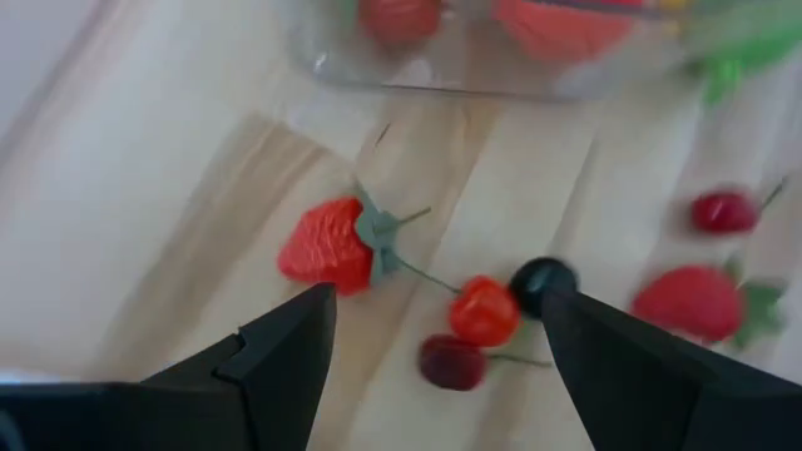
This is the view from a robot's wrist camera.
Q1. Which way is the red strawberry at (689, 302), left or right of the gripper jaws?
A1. Right.

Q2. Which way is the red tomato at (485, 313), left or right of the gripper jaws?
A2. Right.

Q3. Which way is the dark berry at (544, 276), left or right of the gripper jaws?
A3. Right.

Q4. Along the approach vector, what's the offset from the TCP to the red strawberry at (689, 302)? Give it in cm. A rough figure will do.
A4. 4 cm.

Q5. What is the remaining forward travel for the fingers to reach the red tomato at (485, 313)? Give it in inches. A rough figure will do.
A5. 1 in.

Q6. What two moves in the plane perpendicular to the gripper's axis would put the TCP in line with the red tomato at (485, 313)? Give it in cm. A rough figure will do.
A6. 2 cm to the right, then 2 cm down.

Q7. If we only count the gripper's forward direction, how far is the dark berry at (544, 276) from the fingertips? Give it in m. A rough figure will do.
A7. 0.04 m.

